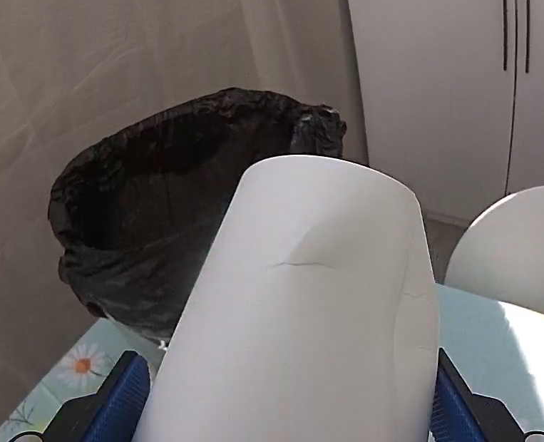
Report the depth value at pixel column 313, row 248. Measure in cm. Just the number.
9.6
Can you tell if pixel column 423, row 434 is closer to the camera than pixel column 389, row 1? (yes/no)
Yes.
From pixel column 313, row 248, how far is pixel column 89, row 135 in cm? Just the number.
64.8
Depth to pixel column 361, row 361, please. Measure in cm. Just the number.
8.8
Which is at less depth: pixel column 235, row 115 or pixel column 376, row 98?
pixel column 235, row 115
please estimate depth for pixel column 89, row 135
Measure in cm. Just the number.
65.1
